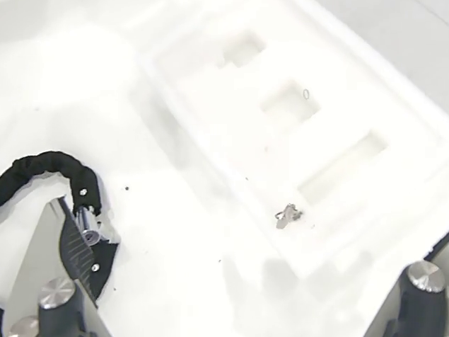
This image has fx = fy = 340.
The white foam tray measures 8.0 in across.
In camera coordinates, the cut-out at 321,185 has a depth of 12.7 in.
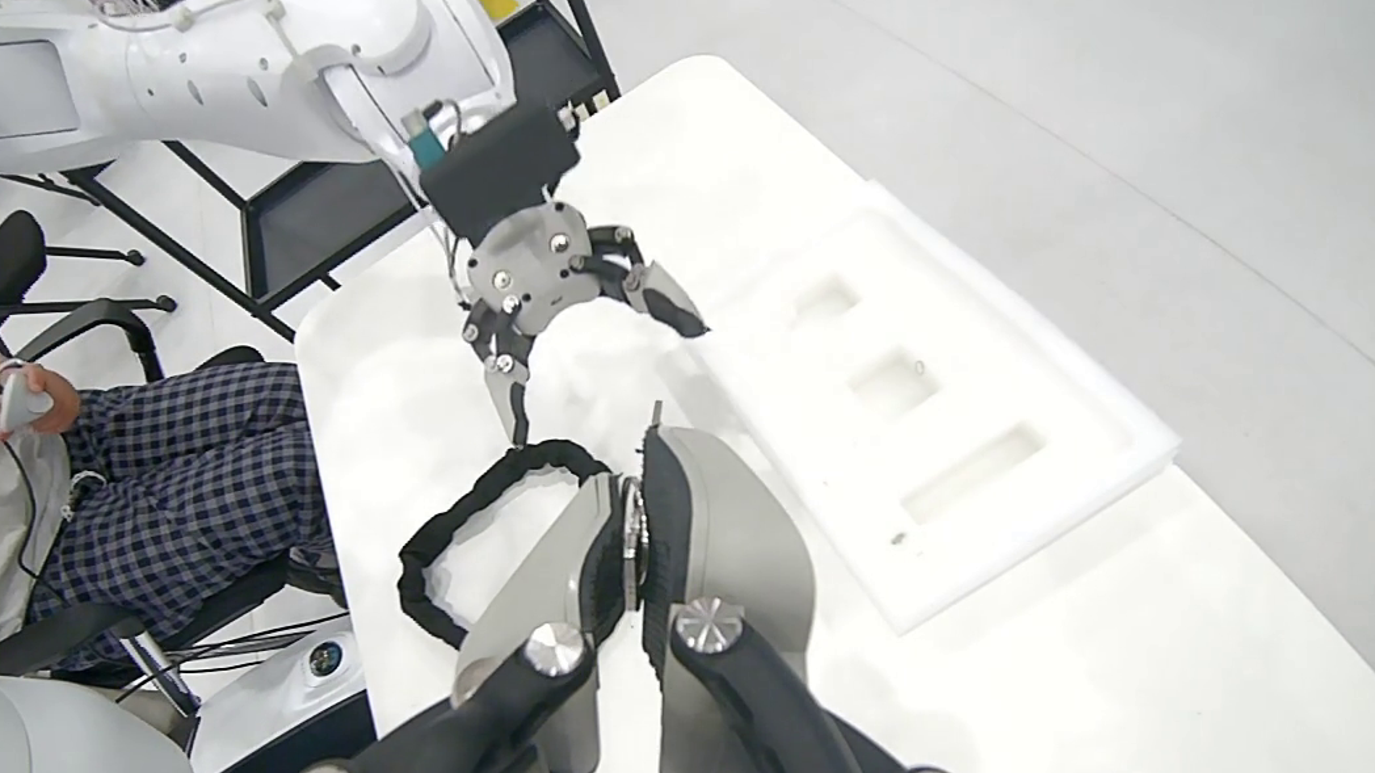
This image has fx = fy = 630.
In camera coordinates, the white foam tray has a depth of 16.7 in.
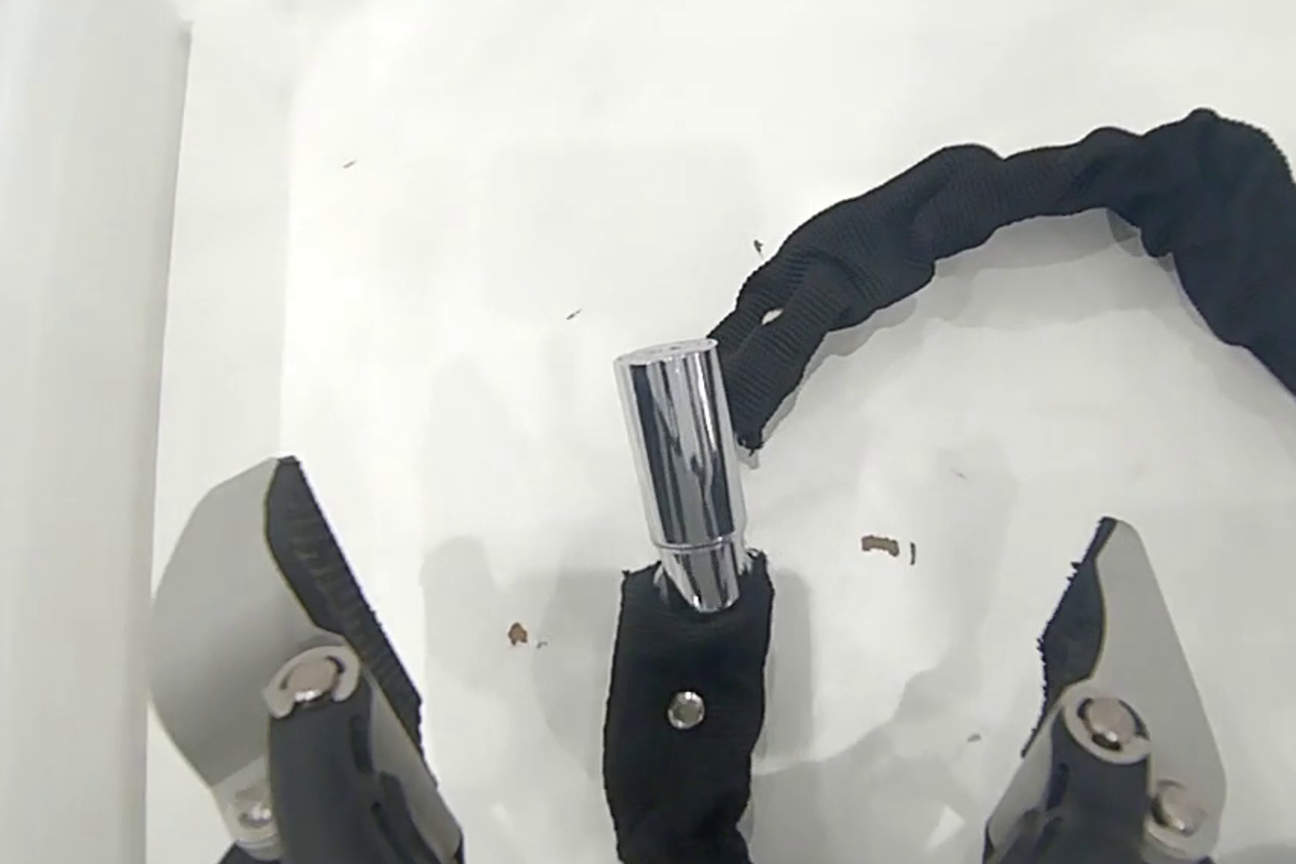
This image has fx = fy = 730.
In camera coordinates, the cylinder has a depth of 4.8 in.
